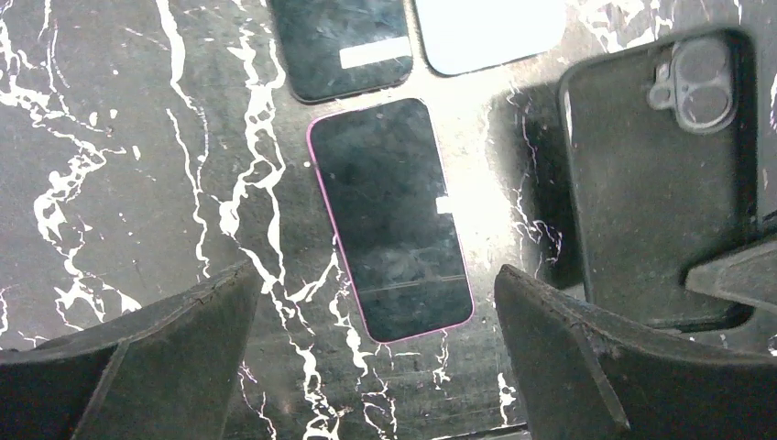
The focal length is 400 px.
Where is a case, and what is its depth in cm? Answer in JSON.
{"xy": [632, 202], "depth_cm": 19.6}
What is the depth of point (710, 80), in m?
0.180
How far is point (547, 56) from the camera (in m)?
0.226
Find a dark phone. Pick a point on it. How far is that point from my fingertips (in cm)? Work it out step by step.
Where the fingertips would meet: pixel (374, 271), depth ≈ 14.9 cm
Dark phone: pixel (344, 46), depth ≈ 21.7 cm
Forward = object depth - fingertip depth = 21.7 - 14.9 = 6.8 cm
Right of the fingertips ≈ -1.8 cm
Down from the fingertips ≈ -11.5 cm
Distance = √(forward² + right² + down²) = √(6.8² + (-1.8)² + (-11.5)²) = 13.5 cm
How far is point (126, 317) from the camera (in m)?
0.092
